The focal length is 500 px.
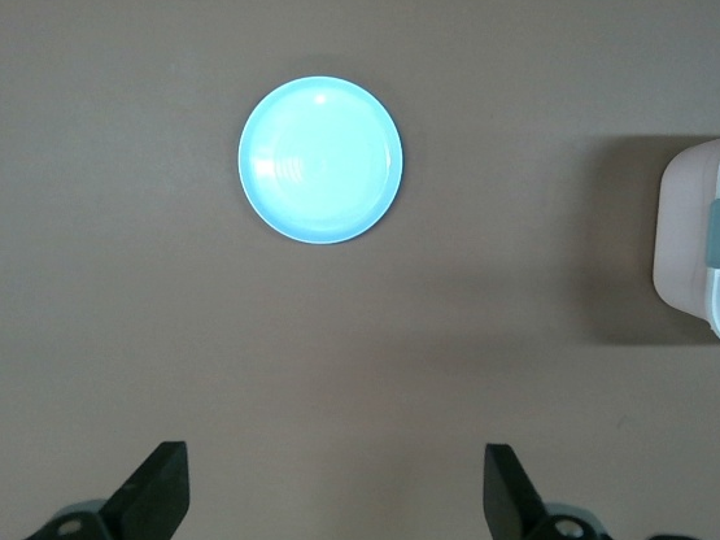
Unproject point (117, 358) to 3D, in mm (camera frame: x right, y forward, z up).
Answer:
(-294, 609, -108)

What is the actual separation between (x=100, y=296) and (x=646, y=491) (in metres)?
0.739

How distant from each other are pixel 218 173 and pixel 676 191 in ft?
1.707

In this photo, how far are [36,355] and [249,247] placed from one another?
0.953 ft

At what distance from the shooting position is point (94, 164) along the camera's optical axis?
22.93 inches

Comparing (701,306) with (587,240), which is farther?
(587,240)

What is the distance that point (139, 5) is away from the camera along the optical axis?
1.854 ft

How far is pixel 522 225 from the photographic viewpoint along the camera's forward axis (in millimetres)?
604

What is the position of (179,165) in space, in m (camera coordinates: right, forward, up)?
(-0.208, 0.585, 0.121)

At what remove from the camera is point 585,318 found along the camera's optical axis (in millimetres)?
620

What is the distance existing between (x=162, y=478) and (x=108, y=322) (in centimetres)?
53.5

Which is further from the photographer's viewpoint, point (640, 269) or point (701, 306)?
point (640, 269)

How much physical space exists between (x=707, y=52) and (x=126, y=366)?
31.03 inches

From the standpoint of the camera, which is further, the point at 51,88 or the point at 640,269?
the point at 640,269

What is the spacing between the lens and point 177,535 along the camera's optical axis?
63.8 centimetres

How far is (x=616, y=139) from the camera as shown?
59.5 centimetres

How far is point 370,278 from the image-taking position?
606 millimetres

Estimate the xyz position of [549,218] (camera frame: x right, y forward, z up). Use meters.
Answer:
(0.229, 0.604, 0.062)

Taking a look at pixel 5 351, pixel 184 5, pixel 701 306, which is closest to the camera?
pixel 701 306

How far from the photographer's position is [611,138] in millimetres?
595

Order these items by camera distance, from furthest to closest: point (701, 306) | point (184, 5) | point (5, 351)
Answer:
point (5, 351)
point (184, 5)
point (701, 306)

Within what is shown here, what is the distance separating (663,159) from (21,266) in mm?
776

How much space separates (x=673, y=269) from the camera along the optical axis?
559mm
